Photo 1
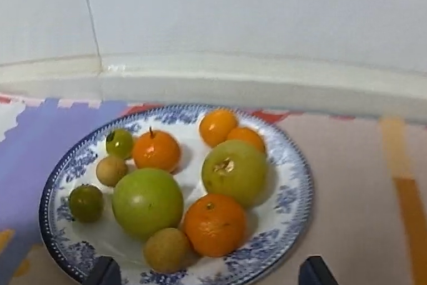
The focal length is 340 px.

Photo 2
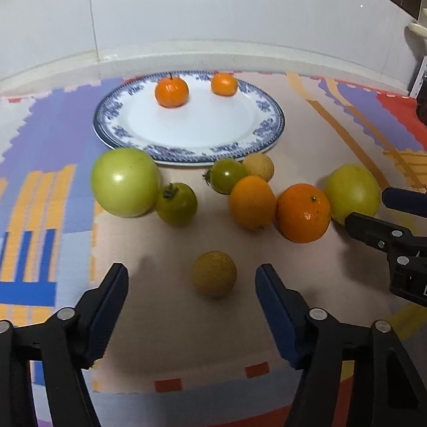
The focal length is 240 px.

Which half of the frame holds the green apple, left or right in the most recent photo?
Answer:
right
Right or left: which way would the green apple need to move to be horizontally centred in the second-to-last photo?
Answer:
right
